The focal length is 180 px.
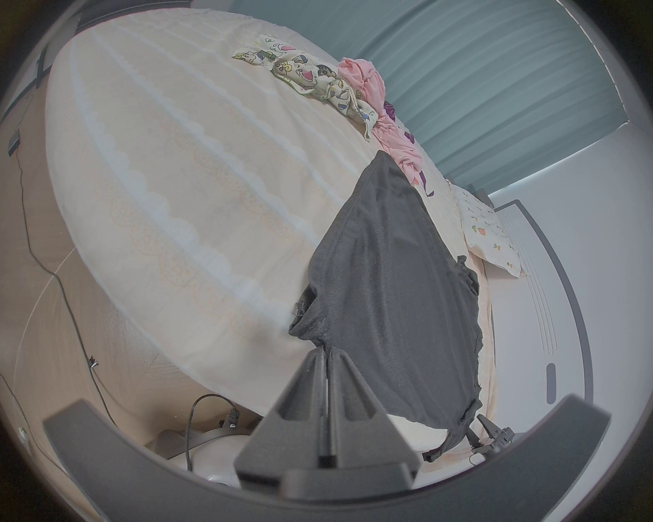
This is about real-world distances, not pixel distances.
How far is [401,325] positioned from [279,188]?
0.656 ft

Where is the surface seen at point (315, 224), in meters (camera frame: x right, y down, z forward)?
(-0.011, -0.037, 0.173)

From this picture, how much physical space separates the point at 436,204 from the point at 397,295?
503mm

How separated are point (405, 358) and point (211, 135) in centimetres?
31.0

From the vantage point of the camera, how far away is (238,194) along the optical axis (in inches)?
5.13

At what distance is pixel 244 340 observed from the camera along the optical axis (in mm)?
104

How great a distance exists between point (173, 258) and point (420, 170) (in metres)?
0.514

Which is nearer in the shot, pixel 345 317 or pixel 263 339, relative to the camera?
pixel 263 339

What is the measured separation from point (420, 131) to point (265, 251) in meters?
1.699

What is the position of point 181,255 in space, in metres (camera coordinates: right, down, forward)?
(-0.092, -0.004, 0.093)

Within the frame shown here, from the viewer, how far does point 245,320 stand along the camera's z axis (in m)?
0.107

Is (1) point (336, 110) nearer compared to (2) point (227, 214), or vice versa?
(2) point (227, 214)

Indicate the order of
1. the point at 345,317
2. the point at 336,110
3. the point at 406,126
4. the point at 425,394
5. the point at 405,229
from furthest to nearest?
the point at 406,126 → the point at 336,110 → the point at 405,229 → the point at 425,394 → the point at 345,317

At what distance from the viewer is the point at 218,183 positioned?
0.399 feet

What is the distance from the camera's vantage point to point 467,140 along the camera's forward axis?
1019 millimetres

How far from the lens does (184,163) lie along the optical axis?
0.349 ft

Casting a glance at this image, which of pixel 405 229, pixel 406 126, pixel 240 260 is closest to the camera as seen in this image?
pixel 240 260

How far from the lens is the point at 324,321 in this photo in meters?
0.125

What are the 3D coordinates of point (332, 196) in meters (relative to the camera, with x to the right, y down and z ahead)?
(0.008, -0.078, 0.204)

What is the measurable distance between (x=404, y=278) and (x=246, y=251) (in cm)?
19.7

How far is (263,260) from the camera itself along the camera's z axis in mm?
127

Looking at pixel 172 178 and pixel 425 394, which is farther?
pixel 425 394

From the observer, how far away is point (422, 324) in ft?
0.720
